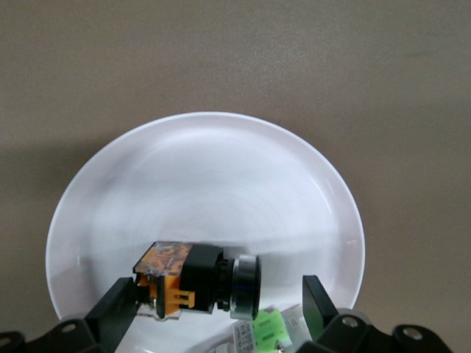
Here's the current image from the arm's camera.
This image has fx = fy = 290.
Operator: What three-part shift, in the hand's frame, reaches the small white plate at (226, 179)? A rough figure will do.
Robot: right: 0 centimetres, up: 6 centimetres, forward: 1 centimetre
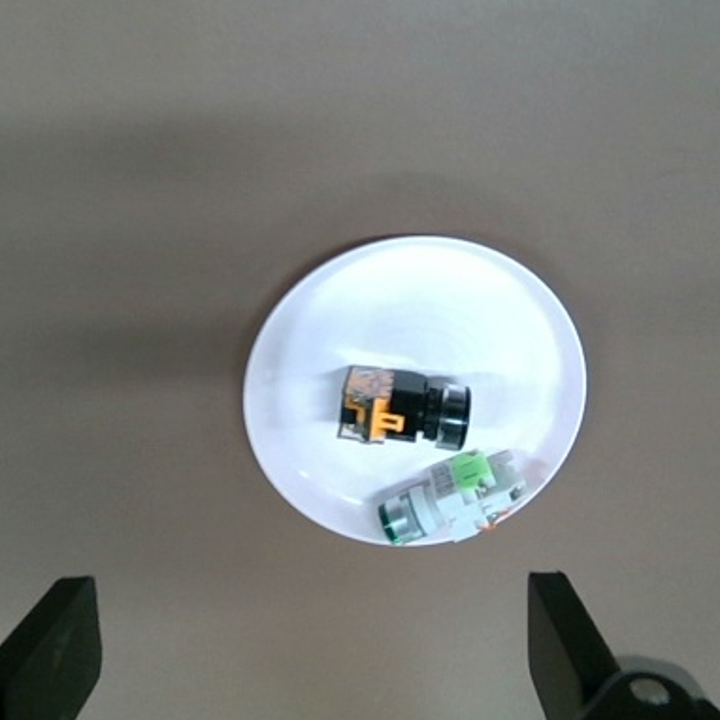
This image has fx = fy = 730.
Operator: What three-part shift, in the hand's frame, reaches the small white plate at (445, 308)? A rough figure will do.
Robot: right: 6 centimetres, up: 4 centimetres, forward: 23 centimetres
